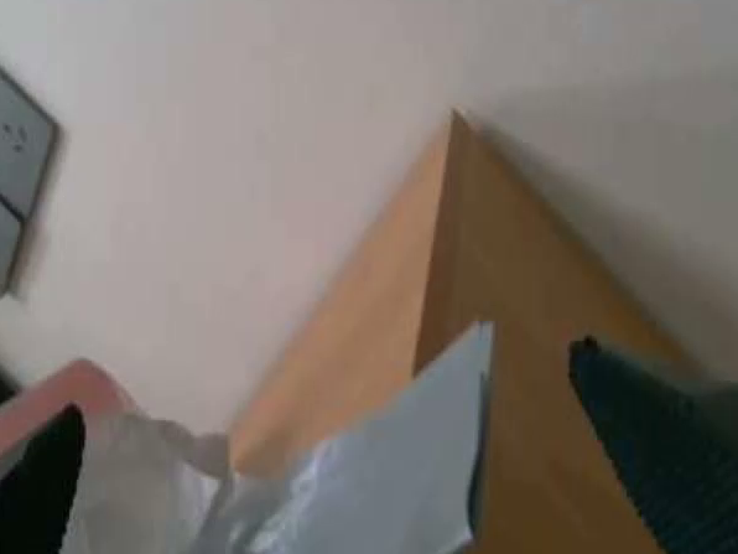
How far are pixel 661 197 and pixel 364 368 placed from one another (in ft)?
0.80

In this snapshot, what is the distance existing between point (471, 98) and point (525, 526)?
244 mm

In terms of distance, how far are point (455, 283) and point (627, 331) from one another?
6.86 inches

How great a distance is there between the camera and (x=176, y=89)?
446mm

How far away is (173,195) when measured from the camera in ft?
1.58

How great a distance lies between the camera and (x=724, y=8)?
0.36 m

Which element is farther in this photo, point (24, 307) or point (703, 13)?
point (24, 307)

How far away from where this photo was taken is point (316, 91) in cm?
42.6

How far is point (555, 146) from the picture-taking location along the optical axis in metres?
0.41

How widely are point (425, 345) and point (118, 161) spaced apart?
34.6 centimetres

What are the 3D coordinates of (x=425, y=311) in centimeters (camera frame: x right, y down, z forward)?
(2.2, 1.1, 25.2)

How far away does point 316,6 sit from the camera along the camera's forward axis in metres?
0.40

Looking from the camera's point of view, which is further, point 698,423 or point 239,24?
point 239,24

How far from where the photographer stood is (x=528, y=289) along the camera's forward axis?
0.34m

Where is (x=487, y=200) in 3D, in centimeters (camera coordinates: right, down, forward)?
(6.7, -3.3, 36.4)

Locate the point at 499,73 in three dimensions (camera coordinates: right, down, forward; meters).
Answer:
(0.082, -0.097, 0.400)

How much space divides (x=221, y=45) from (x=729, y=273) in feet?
1.19

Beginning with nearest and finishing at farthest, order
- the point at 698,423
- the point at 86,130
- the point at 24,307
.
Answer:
the point at 698,423 < the point at 86,130 < the point at 24,307

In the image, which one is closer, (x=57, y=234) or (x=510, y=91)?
(x=510, y=91)

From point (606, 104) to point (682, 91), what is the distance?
0.04m

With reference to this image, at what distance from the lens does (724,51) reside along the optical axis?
37.3 centimetres

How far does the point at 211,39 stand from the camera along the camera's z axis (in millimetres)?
426

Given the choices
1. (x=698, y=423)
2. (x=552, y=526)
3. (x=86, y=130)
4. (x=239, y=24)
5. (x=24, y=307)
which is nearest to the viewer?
(x=698, y=423)
